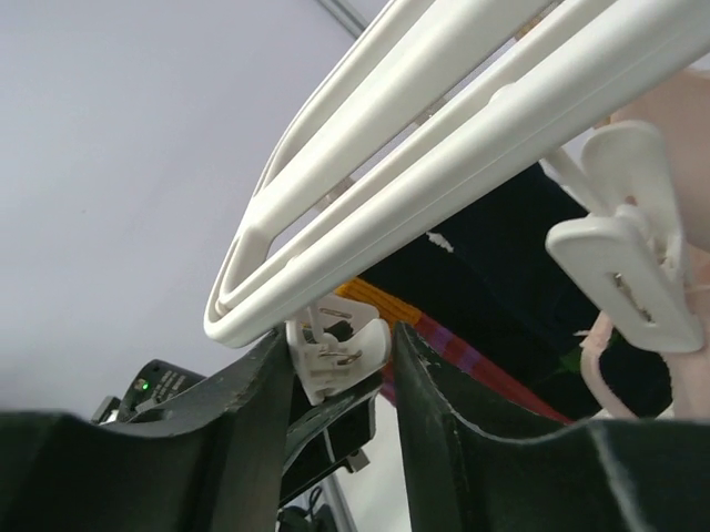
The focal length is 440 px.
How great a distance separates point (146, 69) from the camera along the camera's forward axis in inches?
28.91

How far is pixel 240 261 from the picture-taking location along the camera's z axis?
0.562 feet

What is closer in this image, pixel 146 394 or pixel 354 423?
pixel 354 423

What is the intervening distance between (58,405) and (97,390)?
7.5 centimetres

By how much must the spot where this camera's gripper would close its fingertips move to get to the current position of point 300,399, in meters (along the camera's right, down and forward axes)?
(-0.018, 0.030, 0.019)

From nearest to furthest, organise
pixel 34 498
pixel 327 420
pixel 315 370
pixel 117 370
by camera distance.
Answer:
1. pixel 34 498
2. pixel 315 370
3. pixel 327 420
4. pixel 117 370

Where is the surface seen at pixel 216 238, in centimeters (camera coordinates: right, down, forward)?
(-26.4, -5.9, 83.0)

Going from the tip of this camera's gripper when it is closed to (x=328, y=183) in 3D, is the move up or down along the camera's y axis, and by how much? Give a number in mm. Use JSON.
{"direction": "up", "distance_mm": 52}

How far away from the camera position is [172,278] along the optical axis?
32.59 inches

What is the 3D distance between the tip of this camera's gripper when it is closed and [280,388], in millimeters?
44

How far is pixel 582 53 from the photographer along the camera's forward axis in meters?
0.073

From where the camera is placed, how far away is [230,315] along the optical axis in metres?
0.150

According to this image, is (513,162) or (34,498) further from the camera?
(513,162)

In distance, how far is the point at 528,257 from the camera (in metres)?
0.212

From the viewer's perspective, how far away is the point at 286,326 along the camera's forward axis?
5.48 inches

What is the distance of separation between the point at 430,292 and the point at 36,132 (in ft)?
2.604

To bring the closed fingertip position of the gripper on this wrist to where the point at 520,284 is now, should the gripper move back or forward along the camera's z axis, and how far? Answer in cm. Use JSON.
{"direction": "forward", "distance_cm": 6.5}

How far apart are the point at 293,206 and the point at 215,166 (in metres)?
0.693

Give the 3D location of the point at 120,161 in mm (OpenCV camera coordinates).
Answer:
(-412, -190, 756)

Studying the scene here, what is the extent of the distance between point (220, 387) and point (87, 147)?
32.12 inches

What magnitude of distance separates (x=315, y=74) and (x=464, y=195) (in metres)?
0.797

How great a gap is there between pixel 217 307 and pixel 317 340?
4.5 centimetres

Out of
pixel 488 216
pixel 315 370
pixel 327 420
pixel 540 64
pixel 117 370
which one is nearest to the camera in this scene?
pixel 540 64

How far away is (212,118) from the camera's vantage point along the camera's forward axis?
77.9cm

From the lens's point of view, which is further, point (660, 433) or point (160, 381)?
point (160, 381)

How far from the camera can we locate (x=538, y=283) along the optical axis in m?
0.215

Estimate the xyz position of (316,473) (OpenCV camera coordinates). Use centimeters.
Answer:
(-1.9, 9.9, 21.0)
